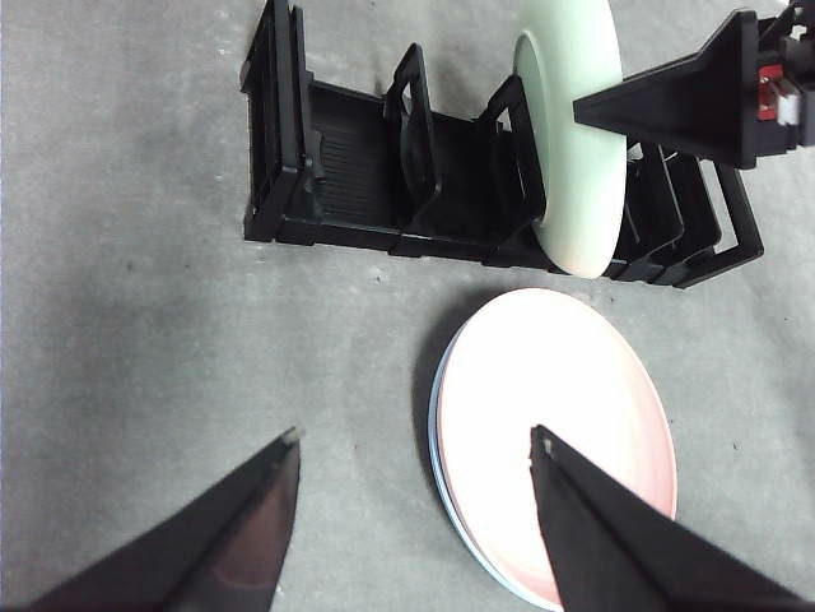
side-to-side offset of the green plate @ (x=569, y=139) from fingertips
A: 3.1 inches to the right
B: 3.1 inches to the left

A: 3.1 inches to the right

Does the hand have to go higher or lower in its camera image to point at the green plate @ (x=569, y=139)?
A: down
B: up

B: up

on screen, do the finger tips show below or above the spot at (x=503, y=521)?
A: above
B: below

A: above

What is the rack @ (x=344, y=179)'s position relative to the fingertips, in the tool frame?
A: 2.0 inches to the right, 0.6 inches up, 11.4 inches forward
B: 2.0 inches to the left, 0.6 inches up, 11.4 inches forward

B: 2.0 inches to the left, 0.6 inches up, 11.4 inches forward

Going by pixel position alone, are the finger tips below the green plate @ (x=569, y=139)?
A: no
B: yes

B: yes

